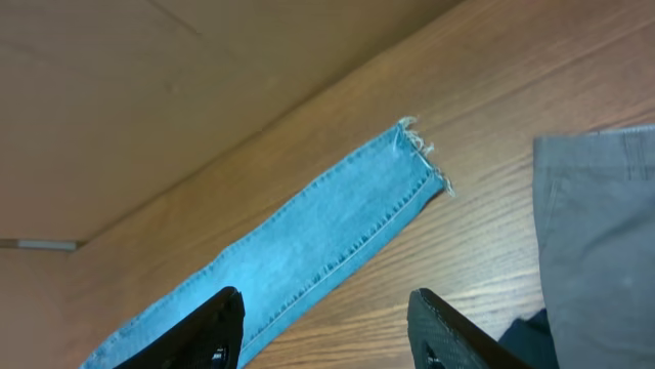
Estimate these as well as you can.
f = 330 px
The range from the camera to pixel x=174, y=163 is 690 mm.
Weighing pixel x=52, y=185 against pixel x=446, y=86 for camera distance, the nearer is pixel x=446, y=86.
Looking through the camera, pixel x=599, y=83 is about 360 mm away.
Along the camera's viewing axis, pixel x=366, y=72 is 547 mm out.
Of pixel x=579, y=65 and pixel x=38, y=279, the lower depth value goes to pixel x=579, y=65.
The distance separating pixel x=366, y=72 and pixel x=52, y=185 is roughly 645 mm.
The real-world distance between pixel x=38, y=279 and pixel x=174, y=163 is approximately 637 mm.
